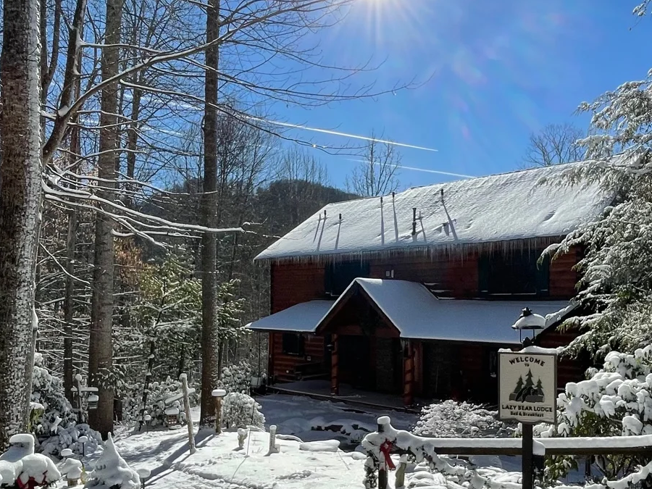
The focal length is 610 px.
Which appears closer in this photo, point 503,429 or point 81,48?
point 81,48

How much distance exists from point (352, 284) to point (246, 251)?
1617 cm

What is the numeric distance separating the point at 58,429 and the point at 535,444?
344 inches

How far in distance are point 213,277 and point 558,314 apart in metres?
7.37

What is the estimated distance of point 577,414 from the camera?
737 centimetres

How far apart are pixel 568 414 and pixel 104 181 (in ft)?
20.2

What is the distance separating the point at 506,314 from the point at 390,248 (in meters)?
5.14

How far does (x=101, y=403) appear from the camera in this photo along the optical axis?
11313 mm

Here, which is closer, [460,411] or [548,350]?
[548,350]

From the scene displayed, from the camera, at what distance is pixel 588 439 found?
17.5ft

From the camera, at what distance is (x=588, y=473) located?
759cm

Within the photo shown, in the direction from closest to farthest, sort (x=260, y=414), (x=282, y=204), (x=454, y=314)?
(x=260, y=414), (x=454, y=314), (x=282, y=204)

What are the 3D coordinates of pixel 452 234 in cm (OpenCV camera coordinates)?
(402, -24, 1866)

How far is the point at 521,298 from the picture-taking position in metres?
16.8

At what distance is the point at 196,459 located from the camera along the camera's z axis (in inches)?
398

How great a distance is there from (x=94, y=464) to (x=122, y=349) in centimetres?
1484

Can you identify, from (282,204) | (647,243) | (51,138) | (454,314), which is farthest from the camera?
(282,204)

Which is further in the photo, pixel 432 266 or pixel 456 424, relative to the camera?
pixel 432 266

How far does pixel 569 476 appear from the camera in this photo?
327 inches

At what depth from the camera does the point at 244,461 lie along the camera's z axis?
9.73m

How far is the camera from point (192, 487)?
8.19 metres

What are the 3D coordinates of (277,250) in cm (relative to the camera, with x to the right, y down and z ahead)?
(-174, 35, 2465)

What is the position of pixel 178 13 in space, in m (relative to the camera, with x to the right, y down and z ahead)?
(-1.85, -2.96, 8.52)
